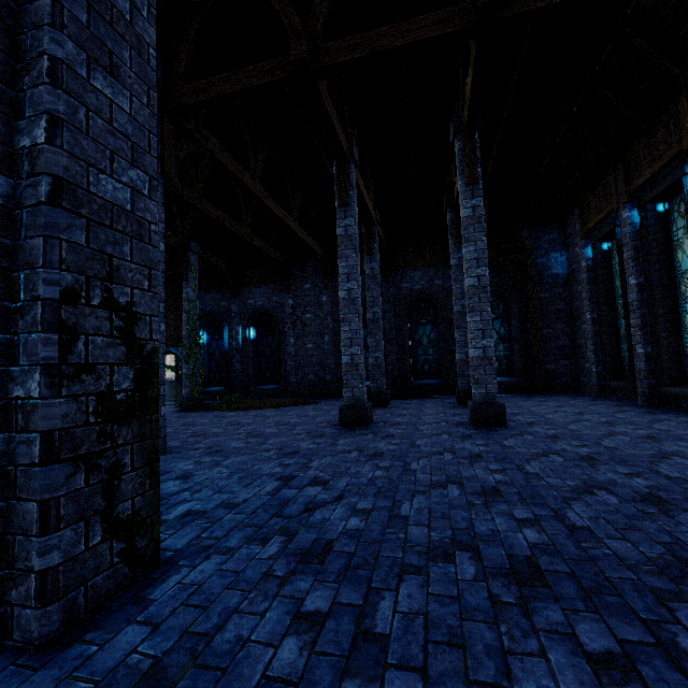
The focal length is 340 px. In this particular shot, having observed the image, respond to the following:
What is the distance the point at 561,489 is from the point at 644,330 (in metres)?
8.48

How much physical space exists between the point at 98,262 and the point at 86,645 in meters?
2.22

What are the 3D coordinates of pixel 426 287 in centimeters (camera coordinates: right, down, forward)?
(376, -258, 1571)

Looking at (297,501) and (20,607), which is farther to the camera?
(297,501)

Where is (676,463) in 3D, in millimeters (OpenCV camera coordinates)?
(4311, 1553, 4457)

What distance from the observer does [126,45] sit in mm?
2588

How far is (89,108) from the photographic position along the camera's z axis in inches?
89.3

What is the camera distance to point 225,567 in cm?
256

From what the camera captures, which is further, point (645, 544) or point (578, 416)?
point (578, 416)

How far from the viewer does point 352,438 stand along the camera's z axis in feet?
23.1

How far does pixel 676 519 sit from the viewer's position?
2969 mm

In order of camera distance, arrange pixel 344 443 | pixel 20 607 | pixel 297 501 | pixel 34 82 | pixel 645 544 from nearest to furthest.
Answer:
pixel 20 607 < pixel 34 82 < pixel 645 544 < pixel 297 501 < pixel 344 443

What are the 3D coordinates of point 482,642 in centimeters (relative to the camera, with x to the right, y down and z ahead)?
(71, 153, 177)

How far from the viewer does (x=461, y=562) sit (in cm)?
248

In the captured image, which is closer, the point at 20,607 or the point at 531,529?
the point at 20,607

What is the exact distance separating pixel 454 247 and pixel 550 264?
5.53m

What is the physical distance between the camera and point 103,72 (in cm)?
239

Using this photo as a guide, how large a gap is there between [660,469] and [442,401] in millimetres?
8728

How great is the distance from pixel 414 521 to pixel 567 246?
49.8 feet

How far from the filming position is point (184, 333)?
1434cm

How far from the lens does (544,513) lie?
10.5ft

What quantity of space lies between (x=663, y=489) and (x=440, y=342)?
469 inches

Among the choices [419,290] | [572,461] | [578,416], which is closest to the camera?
[572,461]
